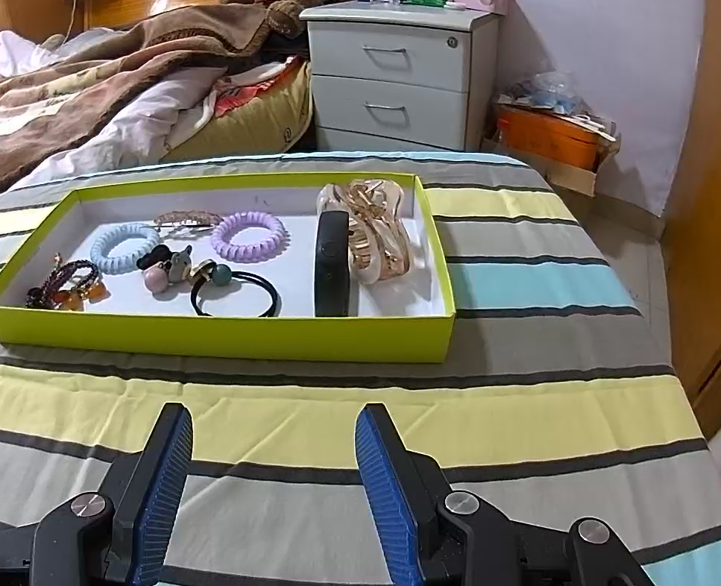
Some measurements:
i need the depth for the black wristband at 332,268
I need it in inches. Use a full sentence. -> The black wristband at 332,268 appears at a camera distance of 8.6 inches.
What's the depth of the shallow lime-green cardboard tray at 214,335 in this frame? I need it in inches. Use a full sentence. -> In this image, the depth of the shallow lime-green cardboard tray at 214,335 is roughly 8.5 inches.
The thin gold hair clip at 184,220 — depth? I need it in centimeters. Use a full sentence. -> The thin gold hair clip at 184,220 appears at a camera distance of 32.3 centimeters.
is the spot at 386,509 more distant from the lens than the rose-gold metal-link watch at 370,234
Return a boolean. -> false
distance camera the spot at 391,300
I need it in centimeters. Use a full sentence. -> In camera coordinates, the spot at 391,300 has a depth of 26.7 centimeters.
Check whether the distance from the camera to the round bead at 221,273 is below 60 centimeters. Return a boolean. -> true
